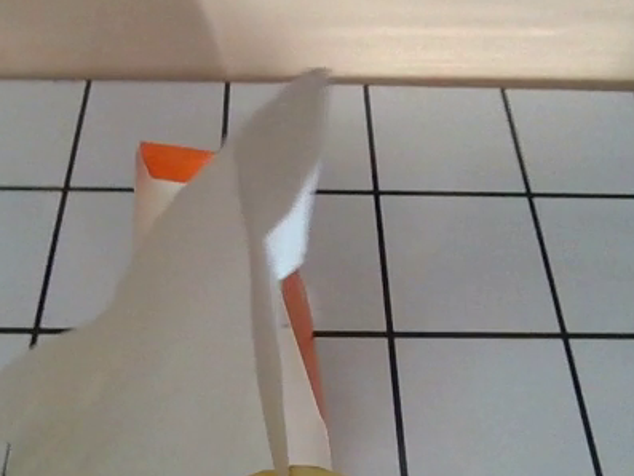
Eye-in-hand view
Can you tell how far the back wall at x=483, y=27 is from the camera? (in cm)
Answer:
Roughly 44.2 cm.
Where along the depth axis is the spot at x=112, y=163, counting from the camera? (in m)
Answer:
Its depth is about 0.410 m.
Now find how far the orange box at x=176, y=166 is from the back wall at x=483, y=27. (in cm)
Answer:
It comes to 27.8 cm.
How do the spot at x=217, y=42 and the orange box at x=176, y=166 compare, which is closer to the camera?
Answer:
The orange box at x=176, y=166 is nearer the lens.
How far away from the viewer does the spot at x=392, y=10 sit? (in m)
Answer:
It's 0.426 m away.
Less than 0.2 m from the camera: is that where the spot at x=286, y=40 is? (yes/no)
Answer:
no
